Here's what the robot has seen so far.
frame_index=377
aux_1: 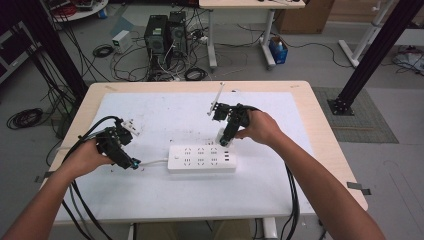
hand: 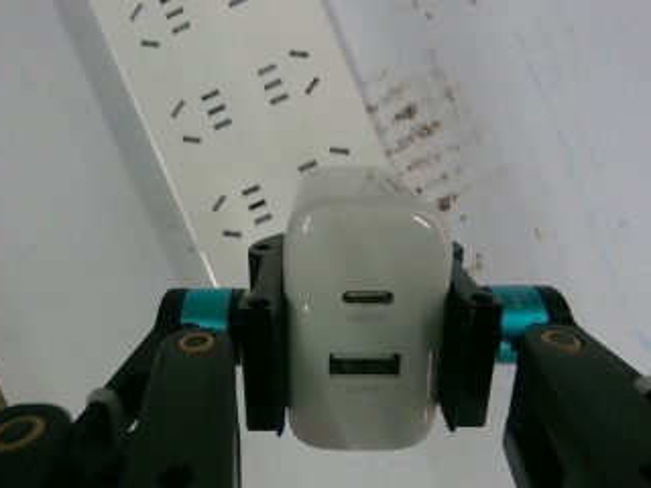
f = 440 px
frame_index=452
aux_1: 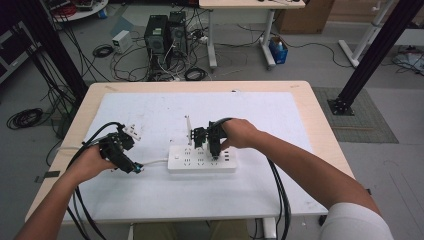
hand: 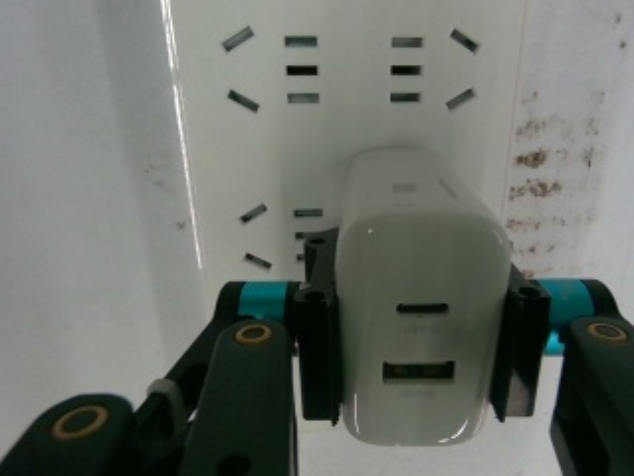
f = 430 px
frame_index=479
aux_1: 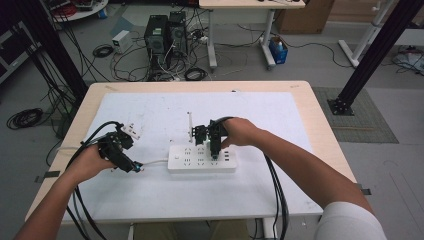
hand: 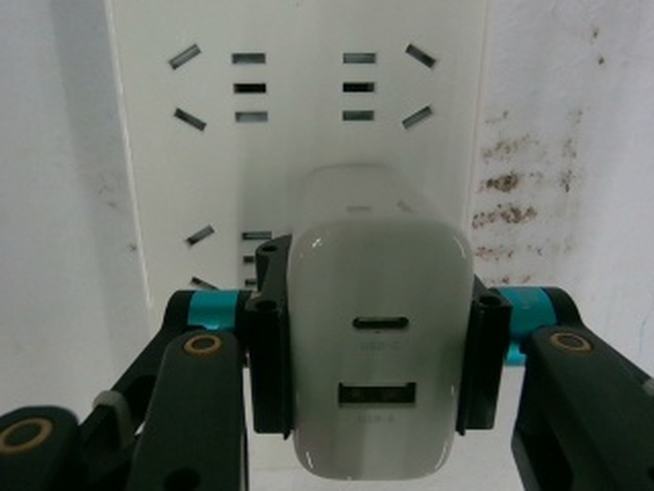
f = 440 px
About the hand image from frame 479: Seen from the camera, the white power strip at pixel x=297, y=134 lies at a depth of 4.1 in.
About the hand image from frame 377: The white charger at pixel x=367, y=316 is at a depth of 3.3 in.
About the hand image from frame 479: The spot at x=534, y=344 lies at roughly 2.9 in from the camera.
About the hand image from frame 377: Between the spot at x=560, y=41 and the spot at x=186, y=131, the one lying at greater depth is the spot at x=560, y=41.
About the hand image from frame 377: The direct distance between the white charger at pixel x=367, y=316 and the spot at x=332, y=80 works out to 4.7 in.
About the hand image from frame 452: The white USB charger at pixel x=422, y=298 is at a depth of 2.9 in.
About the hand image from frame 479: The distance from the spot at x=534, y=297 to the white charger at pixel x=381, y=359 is 1.4 in.
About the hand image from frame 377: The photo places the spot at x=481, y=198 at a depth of 8.3 in.
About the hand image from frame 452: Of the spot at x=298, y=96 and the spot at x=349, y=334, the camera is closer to the spot at x=349, y=334.
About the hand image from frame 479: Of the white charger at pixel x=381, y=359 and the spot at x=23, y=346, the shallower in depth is the white charger at pixel x=381, y=359.
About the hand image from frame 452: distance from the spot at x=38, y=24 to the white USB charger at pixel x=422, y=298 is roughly 4.9 in
